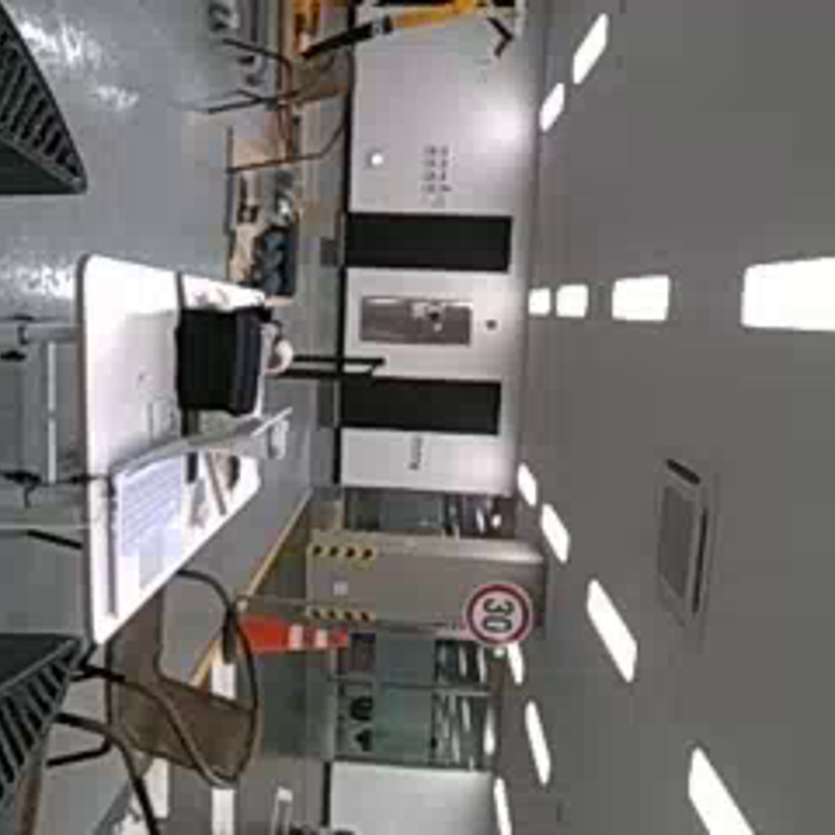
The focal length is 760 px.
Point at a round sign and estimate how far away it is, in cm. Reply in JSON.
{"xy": [499, 614], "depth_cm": 521.0}
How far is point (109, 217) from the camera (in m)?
2.889
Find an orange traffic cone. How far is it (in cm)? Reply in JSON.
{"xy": [276, 634], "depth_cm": 488.3}
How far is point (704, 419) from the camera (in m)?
3.943
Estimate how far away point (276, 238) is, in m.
5.444
